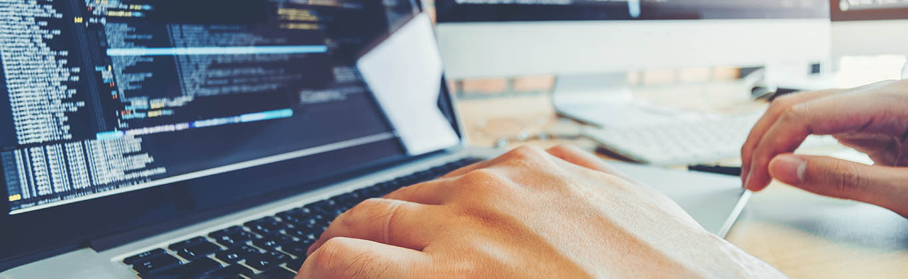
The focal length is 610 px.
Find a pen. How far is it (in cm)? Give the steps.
Position in the image: (716, 169)
Edge pixels: (687, 167), (740, 171)
Apparent size = sqrt((740 - 687)^2 + (171 - 167)^2) = 53 px
Real size ≈ 4.4 cm
Depth = focal length * real size / apparent size = 610 * 4.4 / 53 = 50.6 cm
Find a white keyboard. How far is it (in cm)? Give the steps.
Position in the image: (682, 140)
Edge pixels: (584, 135), (831, 138)
Apparent size = sqrt((831 - 584)^2 + (138 - 135)^2) = 247 px
Real size ≈ 25.3 cm
Depth = focal length * real size / apparent size = 610 * 25.3 / 247 = 62.5 cm
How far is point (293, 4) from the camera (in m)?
0.53
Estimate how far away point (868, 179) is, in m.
0.41
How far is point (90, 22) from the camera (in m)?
0.41
